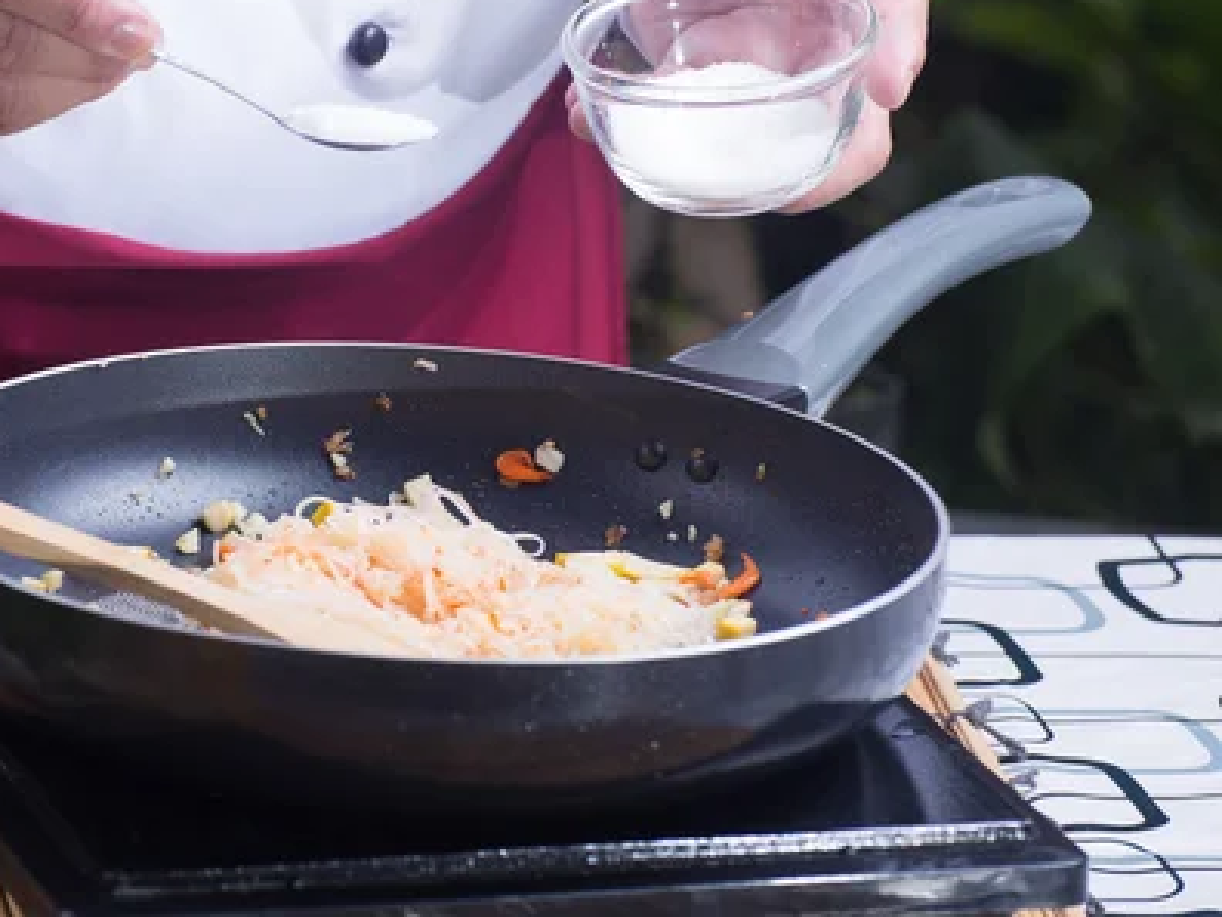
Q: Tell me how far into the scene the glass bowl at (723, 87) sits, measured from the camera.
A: 1005 millimeters.
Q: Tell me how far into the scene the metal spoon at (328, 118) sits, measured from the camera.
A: 1066 millimeters.
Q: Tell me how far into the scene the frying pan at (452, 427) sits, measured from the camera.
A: 1048 millimeters.
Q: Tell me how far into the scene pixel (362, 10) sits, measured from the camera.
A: 1186 millimeters.
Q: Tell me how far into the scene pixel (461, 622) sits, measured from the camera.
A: 920 millimeters.
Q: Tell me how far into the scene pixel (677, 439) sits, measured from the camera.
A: 1022 millimeters.
